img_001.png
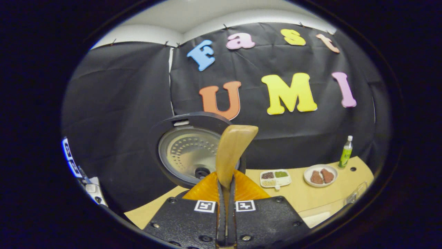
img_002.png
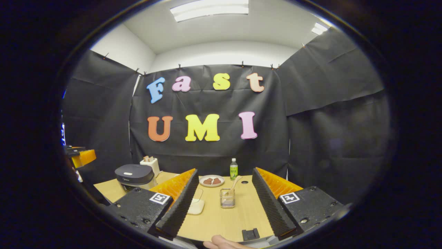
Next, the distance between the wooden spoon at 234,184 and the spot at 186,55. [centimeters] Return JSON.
{"value_cm": 231.6}
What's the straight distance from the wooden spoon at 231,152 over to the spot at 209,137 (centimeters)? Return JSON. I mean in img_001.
{"value_cm": 8.5}
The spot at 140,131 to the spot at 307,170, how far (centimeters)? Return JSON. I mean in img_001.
{"value_cm": 109.2}
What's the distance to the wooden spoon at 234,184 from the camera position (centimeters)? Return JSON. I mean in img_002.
{"value_cm": 48.3}
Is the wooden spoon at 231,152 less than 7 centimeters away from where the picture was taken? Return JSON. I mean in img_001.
{"value": false}
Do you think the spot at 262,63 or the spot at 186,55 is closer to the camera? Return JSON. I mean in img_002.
{"value": "spot at 262,63"}
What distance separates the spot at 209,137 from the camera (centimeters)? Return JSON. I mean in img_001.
{"value_cm": 17.5}
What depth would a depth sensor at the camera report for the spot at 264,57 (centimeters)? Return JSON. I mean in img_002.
{"value_cm": 150.3}
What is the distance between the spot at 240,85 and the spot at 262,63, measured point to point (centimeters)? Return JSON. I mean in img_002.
{"value_cm": 55.2}
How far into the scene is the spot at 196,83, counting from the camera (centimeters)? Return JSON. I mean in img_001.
{"value_cm": 77.3}
